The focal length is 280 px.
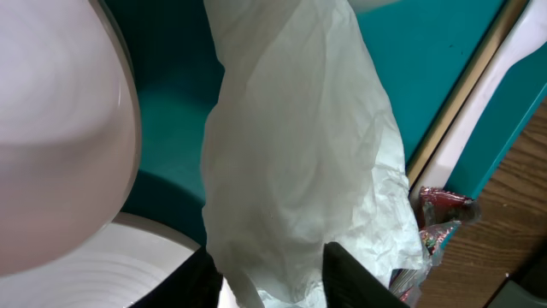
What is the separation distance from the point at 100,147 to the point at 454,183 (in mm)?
193

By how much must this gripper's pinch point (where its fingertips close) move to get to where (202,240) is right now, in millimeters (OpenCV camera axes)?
(-40, 15, 63)

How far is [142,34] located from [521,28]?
0.170 metres

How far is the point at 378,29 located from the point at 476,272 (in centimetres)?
22.6

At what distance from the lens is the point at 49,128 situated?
11.5cm

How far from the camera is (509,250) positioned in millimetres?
229

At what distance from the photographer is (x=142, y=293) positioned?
164mm

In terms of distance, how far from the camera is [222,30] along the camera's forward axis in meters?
0.088

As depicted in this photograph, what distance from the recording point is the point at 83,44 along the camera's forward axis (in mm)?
105

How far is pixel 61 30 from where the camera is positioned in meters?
0.102

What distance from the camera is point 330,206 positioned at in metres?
0.092

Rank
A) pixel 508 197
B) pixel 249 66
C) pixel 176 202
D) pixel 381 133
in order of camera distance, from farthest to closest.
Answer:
pixel 508 197 → pixel 176 202 → pixel 381 133 → pixel 249 66

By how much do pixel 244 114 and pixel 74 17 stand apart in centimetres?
7.9

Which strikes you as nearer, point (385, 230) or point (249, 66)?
point (249, 66)

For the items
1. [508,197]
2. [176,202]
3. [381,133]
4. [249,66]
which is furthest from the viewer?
[508,197]

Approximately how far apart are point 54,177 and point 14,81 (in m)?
0.039

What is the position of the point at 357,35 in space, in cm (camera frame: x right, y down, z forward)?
(3.0, -4.3, 9.9)

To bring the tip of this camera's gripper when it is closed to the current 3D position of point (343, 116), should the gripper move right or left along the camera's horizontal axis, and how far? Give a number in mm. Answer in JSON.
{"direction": "right", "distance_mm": 25}

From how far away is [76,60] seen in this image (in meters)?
0.107

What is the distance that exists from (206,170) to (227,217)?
0.051ft

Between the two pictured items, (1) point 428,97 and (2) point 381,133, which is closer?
(2) point 381,133

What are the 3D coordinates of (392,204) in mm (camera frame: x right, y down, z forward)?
(50, 21, 116)

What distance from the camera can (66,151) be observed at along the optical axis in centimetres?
11.7

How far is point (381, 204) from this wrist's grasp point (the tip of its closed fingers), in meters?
0.050

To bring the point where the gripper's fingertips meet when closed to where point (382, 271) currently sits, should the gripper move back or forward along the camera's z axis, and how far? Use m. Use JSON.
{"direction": "forward", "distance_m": 0.024}

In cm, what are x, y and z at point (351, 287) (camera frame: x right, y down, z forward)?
(1.8, 3.1, 6.5)
